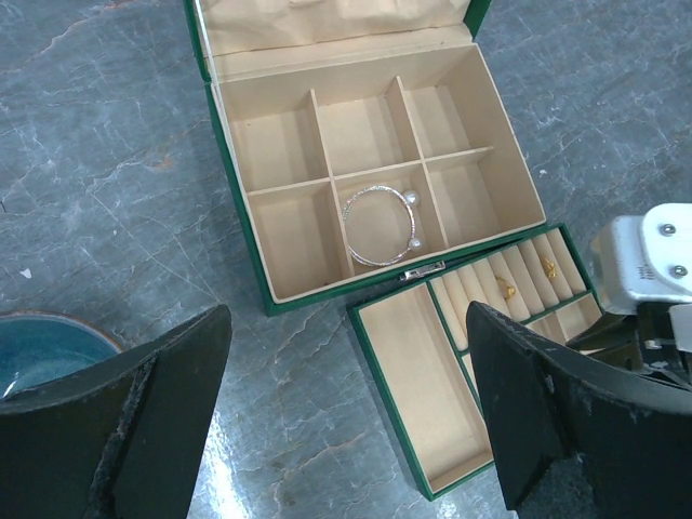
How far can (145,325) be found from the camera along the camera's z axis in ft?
1.031

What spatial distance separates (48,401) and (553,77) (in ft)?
1.681

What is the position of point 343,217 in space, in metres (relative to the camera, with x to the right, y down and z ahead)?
(-0.007, -0.033, 0.329)

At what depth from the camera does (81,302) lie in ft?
1.010

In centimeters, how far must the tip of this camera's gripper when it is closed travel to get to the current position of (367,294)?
20.7

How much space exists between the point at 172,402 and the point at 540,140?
43.2cm

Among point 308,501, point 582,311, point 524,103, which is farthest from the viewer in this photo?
point 524,103

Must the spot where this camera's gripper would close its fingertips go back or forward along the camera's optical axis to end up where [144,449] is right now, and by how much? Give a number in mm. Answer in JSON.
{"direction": "back", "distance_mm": 62}

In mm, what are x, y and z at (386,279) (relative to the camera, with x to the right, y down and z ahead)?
(26, 14, 319)

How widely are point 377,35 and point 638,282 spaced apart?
268 mm

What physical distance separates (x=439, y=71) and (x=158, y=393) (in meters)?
0.372

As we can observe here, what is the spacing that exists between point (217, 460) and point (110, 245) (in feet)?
0.587

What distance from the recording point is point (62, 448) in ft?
0.205

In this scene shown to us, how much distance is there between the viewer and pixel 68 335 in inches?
10.80

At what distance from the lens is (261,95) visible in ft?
1.086

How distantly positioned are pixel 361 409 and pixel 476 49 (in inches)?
12.29

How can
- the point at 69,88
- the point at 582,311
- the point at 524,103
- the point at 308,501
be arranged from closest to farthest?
1. the point at 308,501
2. the point at 69,88
3. the point at 582,311
4. the point at 524,103

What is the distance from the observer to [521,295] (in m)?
0.366

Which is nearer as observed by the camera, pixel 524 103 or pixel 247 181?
pixel 247 181

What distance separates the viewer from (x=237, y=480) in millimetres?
306

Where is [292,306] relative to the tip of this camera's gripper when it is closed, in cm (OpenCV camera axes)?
(-3.9, 1.2, 13.8)

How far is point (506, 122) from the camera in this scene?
347 mm

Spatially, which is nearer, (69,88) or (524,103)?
(69,88)

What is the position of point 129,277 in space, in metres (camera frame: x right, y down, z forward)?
(-0.169, 0.012, 0.319)

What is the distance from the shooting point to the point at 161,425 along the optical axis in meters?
0.095

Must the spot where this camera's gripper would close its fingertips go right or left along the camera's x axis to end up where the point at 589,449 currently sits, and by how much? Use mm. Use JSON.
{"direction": "right", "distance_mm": 43}

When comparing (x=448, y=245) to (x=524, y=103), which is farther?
(x=524, y=103)
